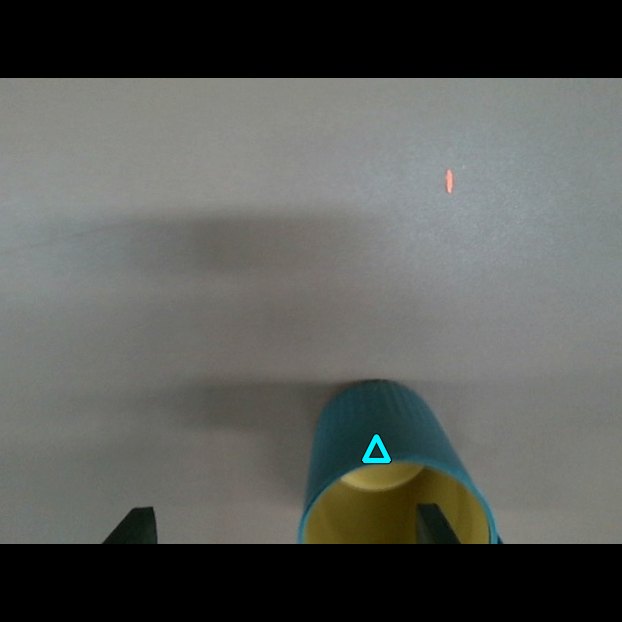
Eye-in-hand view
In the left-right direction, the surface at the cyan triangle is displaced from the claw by 37 millimeters right.
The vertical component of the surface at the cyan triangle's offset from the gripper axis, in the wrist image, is 15 millimeters up.
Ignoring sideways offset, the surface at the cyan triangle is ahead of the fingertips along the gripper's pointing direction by 27 millimeters.
